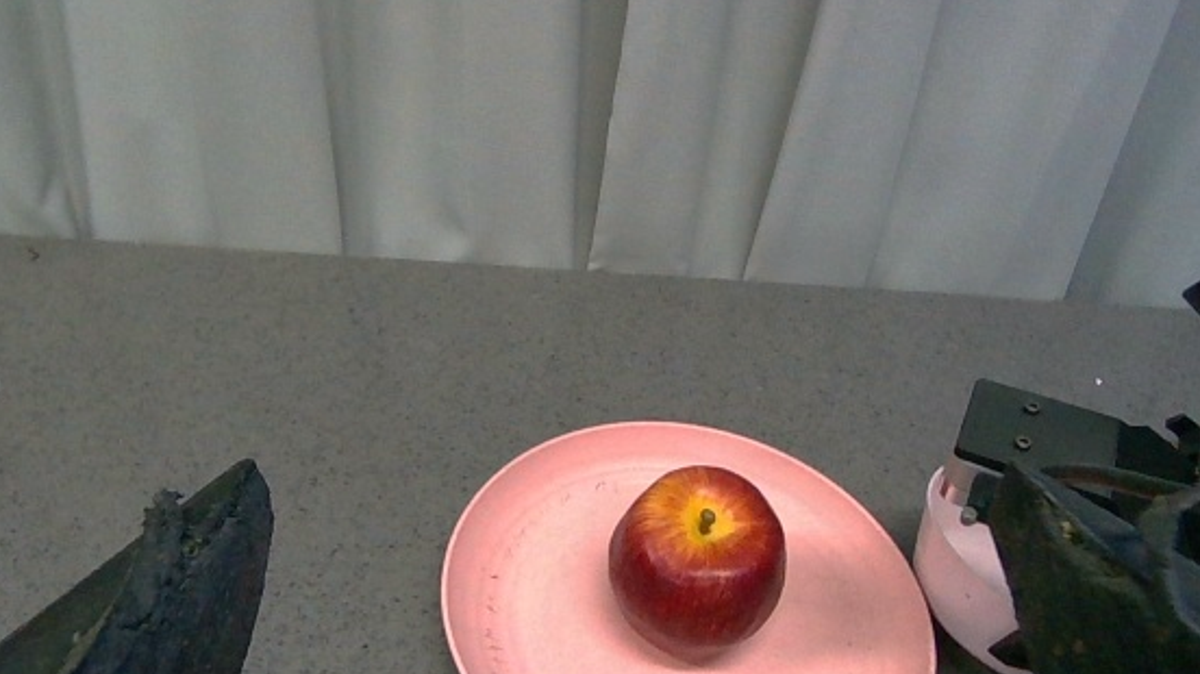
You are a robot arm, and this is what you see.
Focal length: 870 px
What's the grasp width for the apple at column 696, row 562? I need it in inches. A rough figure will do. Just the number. 3
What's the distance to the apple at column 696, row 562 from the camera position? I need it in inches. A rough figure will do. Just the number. 14
